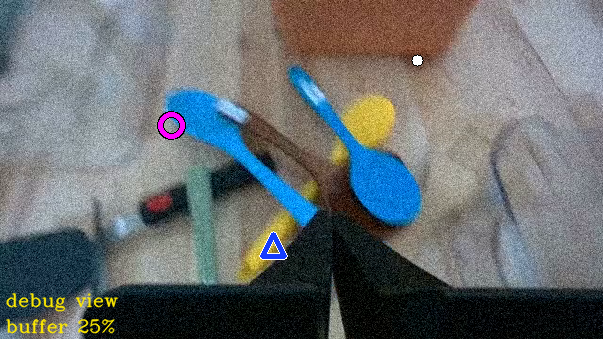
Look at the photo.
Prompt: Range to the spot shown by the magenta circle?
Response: 32.0 cm

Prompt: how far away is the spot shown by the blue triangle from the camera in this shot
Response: 24.2 cm

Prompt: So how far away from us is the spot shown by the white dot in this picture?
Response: 32.0 cm

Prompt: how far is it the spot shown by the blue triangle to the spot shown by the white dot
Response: 23.8 cm

